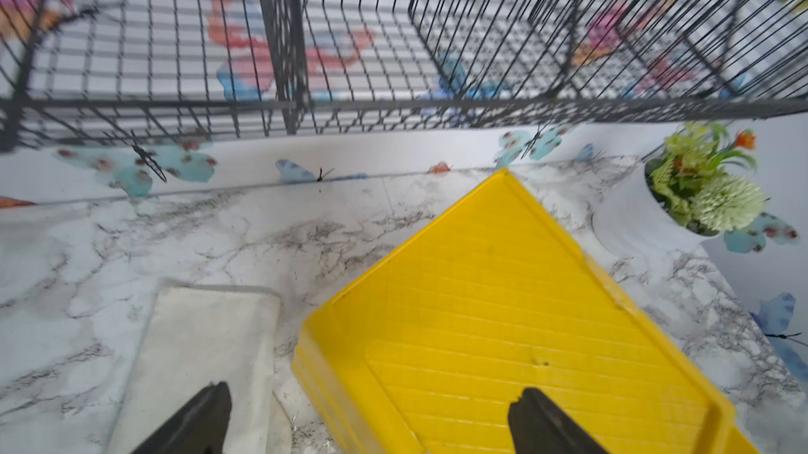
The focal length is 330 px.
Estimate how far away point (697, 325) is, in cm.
51.6
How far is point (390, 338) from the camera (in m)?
0.170
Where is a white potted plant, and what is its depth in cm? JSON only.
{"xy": [680, 201], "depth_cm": 42.6}
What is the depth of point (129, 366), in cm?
32.2
